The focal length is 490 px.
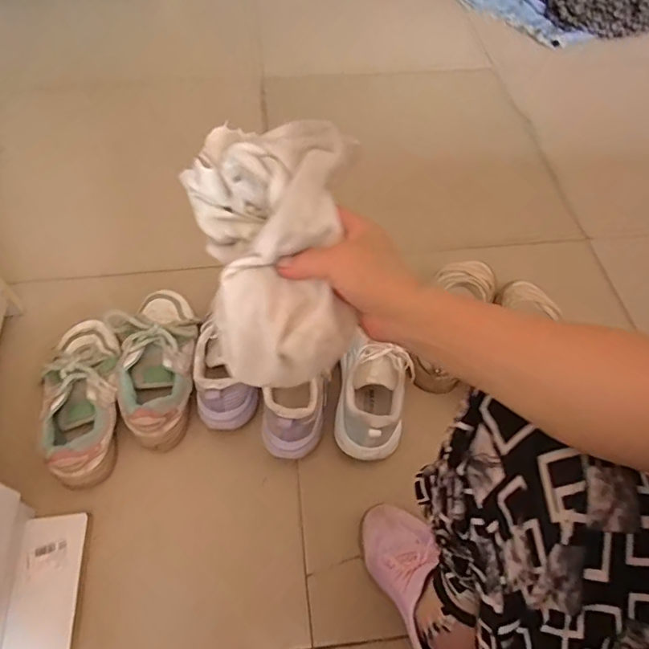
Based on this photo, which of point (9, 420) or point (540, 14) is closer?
point (9, 420)

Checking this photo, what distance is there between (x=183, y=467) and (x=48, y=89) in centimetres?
121.1

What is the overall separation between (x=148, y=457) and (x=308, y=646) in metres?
0.323

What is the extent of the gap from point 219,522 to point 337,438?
0.198 metres

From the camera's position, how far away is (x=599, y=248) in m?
1.147

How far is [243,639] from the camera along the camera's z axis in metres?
0.595

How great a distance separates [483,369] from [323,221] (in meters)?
0.151

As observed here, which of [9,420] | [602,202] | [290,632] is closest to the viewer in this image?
[290,632]

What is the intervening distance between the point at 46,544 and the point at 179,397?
243 millimetres

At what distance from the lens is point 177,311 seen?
2.588 ft

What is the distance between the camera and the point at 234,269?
0.345 metres

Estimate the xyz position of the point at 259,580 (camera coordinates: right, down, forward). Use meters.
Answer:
(-0.083, 0.329, 0.632)

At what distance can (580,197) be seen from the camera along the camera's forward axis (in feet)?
3.481

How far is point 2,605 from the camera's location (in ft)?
1.829

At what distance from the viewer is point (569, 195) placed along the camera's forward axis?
1.075 metres

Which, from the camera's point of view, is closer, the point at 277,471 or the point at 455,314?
the point at 455,314

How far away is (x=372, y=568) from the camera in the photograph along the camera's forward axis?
0.610 metres

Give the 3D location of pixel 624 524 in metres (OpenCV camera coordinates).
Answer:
(0.185, 0.123, 0.304)

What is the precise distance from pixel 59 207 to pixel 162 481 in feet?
2.694

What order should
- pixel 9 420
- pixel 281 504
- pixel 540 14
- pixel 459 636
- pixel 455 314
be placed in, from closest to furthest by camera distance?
pixel 455 314
pixel 459 636
pixel 281 504
pixel 9 420
pixel 540 14

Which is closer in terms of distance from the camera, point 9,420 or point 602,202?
point 9,420

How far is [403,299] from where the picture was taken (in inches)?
12.75

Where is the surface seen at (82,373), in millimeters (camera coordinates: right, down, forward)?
(-341, 70, 691)
